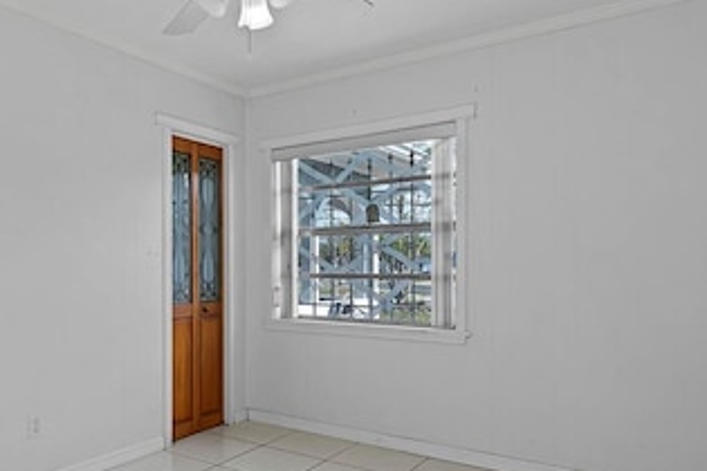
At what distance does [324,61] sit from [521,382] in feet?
7.87

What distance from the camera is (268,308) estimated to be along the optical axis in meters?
4.69

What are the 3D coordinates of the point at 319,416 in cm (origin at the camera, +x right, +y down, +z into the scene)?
(-27, 132, 445)

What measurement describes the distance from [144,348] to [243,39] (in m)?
2.06

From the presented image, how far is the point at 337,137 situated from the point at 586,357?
210cm

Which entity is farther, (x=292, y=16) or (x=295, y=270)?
(x=295, y=270)

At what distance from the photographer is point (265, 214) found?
186 inches

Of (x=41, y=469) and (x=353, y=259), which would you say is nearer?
(x=41, y=469)

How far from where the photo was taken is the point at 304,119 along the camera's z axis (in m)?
4.61

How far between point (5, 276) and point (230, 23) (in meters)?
1.89

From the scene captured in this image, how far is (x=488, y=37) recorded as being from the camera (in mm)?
3955

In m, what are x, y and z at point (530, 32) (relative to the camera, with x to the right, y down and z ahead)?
(0.96, -1.15, 3.85)

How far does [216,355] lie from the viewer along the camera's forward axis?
4569 mm

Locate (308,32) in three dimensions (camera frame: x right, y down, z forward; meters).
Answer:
(-0.30, -1.20, 3.72)

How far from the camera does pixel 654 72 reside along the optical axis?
3592 millimetres

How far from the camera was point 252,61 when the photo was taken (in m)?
4.19

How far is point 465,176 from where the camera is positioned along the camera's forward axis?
4036 millimetres

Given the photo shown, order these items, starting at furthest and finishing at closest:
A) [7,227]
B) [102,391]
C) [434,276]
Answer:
1. [434,276]
2. [102,391]
3. [7,227]

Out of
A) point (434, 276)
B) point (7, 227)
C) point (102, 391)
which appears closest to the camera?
point (7, 227)

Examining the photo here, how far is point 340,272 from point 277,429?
127 cm

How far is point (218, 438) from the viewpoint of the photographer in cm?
421

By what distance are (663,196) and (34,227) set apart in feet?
10.8

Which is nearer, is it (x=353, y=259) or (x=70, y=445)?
(x=70, y=445)
